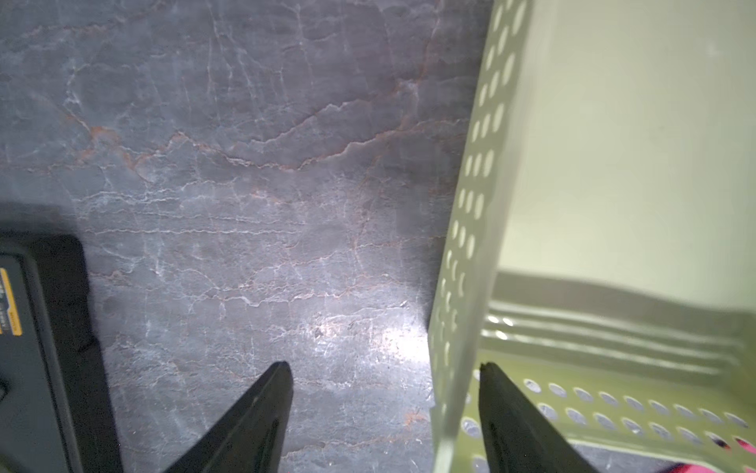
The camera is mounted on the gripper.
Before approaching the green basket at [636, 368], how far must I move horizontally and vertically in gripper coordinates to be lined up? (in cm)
Move the gripper 16.2 cm right and 6.2 cm down.
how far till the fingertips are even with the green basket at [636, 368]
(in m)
0.049 m along the approach axis.
